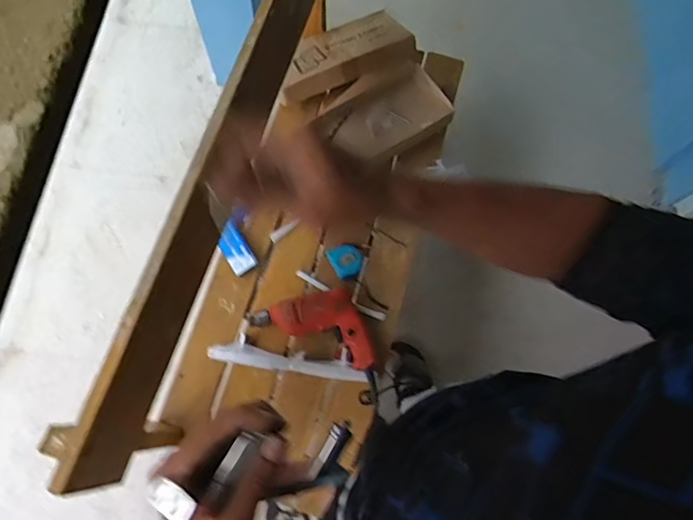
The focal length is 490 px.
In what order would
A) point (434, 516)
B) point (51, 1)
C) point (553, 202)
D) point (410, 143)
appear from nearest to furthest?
point (434, 516)
point (553, 202)
point (410, 143)
point (51, 1)

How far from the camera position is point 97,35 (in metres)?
1.754

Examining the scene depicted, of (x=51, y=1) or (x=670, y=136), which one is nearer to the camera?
(x=670, y=136)

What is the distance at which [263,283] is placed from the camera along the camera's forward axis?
1.054 meters

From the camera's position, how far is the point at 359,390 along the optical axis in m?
0.949

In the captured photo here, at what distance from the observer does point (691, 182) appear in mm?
1487

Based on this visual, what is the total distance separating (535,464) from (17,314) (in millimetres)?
1580

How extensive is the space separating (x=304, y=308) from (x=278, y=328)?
0.266 ft

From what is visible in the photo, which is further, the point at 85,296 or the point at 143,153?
the point at 143,153

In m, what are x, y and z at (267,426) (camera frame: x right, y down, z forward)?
(-0.056, 0.118, 0.344)

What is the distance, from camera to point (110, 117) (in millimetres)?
1613

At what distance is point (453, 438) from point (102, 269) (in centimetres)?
133.9

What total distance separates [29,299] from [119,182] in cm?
43.7

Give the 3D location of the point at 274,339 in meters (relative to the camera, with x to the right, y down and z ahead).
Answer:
(-0.149, 0.164, 1.005)

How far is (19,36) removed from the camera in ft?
6.359

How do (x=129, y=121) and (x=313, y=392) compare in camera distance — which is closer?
(x=313, y=392)

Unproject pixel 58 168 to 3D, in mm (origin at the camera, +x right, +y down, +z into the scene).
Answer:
(-931, -298, 1573)

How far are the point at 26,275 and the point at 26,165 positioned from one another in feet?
1.610

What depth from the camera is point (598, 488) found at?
0.834 ft

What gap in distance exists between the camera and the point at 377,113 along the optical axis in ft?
3.685

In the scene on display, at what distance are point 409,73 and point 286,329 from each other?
0.619 metres

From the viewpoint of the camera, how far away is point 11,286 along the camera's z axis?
58.03 inches

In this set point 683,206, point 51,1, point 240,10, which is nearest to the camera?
point 240,10
